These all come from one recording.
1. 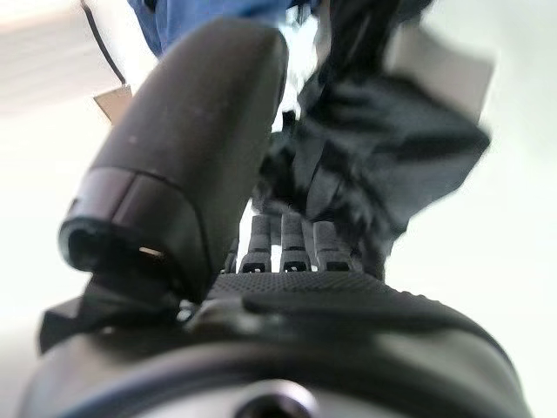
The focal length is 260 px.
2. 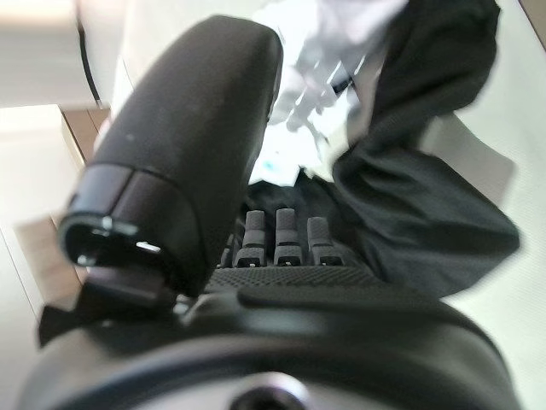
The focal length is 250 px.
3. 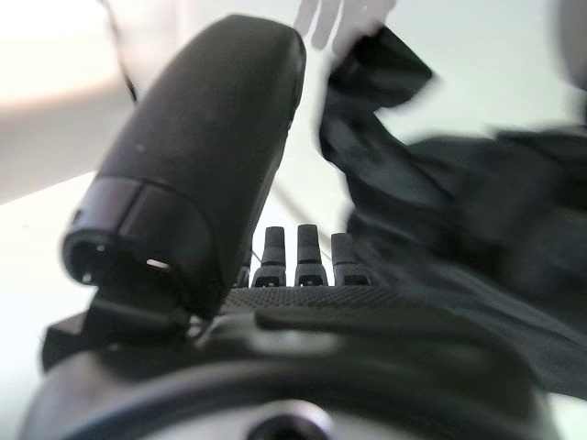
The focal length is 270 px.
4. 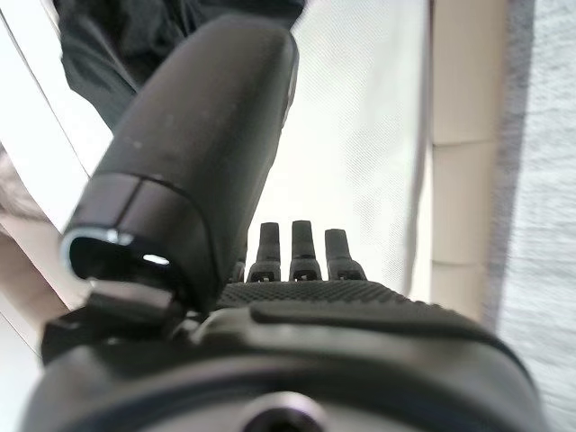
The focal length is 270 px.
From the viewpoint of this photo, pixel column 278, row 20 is 0.30 metres away.
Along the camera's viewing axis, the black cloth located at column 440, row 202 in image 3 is 0.32 metres out.
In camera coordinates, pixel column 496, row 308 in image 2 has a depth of 0.30 metres.
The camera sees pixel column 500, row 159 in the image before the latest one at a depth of 0.27 metres.
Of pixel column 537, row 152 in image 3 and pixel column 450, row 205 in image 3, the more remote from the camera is pixel column 450, row 205 in image 3.
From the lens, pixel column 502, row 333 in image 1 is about 0.36 metres away.
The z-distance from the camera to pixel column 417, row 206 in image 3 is 0.34 metres.
